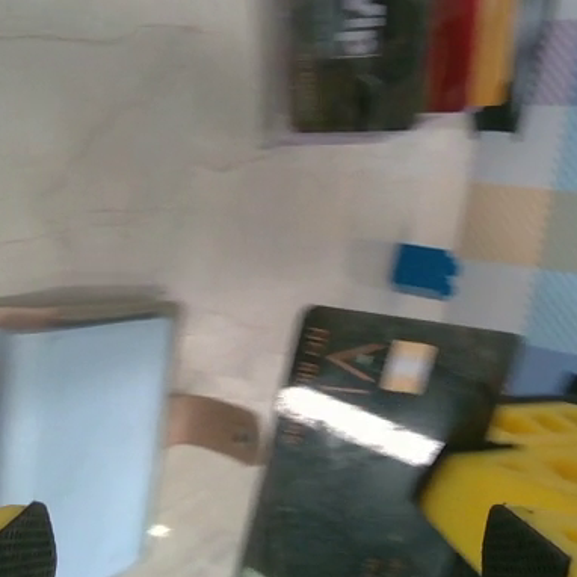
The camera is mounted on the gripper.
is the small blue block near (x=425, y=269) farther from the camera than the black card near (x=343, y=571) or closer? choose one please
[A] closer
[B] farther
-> B
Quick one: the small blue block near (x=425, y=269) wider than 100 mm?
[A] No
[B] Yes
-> A
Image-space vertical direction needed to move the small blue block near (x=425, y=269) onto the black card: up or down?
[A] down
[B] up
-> A
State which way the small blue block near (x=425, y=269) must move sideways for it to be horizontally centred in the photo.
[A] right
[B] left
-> B
